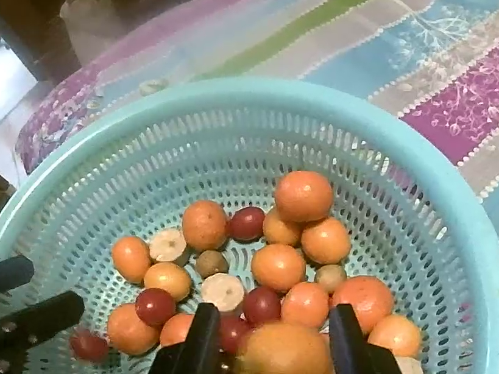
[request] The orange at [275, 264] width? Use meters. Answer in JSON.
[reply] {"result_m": 0.037}
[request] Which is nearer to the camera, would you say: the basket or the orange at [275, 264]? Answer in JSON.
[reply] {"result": "basket"}
